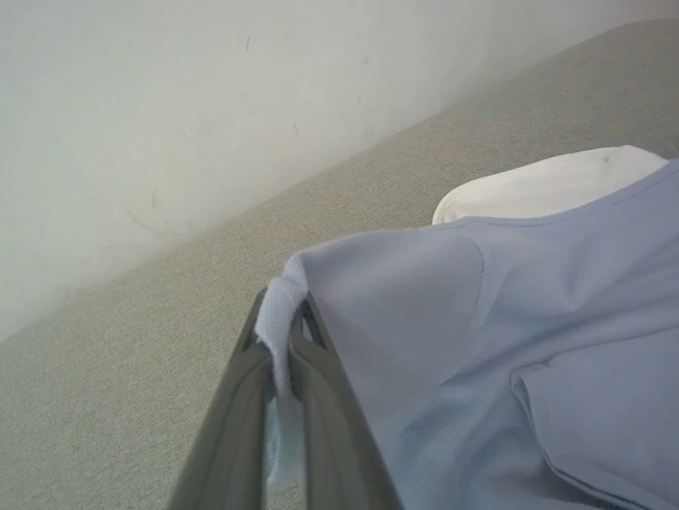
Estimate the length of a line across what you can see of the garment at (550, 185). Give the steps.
Physical size ≈ 18.6 cm
Edge pixels: (432, 219), (657, 156)
Apparent size = √((657 − 432)² + (219 − 156)²) = 234 px
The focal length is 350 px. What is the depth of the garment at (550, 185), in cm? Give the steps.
Depth = focal length × physical size ÷ apparent size = 350 × 18.6 ÷ 234 = 27.8 cm
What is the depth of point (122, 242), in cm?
51.3
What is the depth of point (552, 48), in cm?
59.9
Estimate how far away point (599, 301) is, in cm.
21.3
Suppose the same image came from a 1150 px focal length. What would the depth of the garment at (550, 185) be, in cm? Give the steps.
Depth = focal length × physical size ÷ apparent size = 1150 × 18.6 ÷ 234 = 91.4 cm
